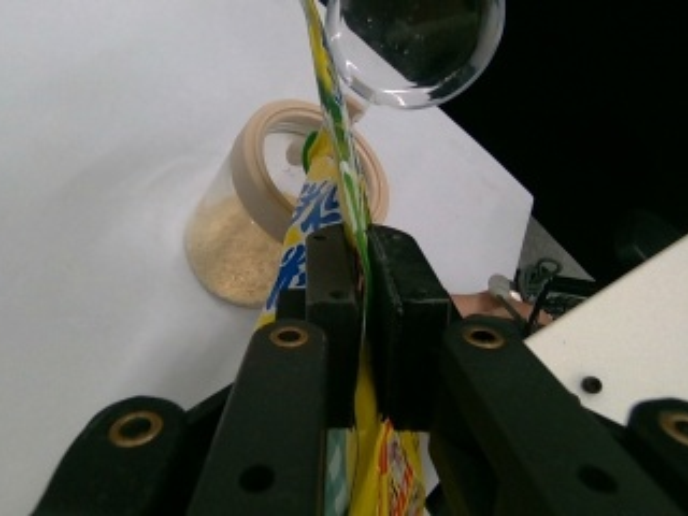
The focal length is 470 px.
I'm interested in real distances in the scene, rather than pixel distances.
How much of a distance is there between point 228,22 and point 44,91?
0.163 m

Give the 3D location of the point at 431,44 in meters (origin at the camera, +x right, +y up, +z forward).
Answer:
(0.042, 0.103, 0.228)

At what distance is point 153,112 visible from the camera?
0.967 feet

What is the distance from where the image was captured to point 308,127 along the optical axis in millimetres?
238

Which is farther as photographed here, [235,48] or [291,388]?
[235,48]

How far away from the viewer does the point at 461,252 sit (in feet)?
1.327

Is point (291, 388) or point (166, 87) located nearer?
point (291, 388)

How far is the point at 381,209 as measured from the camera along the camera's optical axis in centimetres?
23.3

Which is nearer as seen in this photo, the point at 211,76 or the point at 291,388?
the point at 291,388

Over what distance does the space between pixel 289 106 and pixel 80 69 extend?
0.499 feet

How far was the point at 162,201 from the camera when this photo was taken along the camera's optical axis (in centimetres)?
27.3

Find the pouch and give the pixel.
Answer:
(336, 203)

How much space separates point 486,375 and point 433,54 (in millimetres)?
202

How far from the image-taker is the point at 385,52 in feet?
0.766

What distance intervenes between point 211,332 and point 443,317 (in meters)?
0.203

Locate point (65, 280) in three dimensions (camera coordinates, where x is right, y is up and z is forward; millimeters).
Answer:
(-141, -11, 226)

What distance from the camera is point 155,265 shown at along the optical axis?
25.5 cm

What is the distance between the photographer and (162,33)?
325mm
